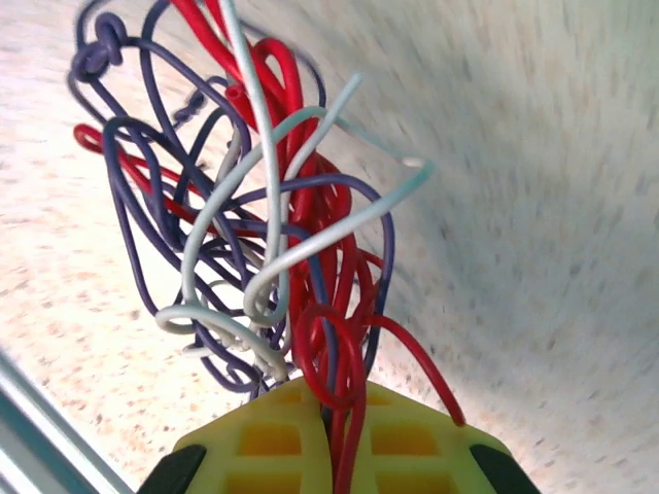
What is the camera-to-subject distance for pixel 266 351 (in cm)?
7.8

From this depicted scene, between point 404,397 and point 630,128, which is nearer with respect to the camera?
point 404,397

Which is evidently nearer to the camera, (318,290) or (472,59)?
(318,290)

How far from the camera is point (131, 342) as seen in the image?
0.177m

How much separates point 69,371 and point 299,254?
174 mm

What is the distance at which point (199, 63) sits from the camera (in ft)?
0.531

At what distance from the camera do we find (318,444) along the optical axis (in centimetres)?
6.4

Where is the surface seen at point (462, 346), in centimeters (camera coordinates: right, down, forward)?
(4.8, 3.5, 14.7)

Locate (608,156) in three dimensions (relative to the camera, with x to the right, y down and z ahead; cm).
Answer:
(9.2, -3.1, 13.3)

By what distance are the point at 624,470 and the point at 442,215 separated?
108 millimetres

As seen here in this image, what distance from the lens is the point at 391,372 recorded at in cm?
15.3

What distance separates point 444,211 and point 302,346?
0.097 m

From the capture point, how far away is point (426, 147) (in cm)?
14.5

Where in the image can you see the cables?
(278, 238)

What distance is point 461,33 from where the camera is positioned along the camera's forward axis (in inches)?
5.50

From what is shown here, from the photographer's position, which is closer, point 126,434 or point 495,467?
point 495,467

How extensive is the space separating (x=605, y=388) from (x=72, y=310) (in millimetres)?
219

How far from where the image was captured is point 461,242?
14.4cm
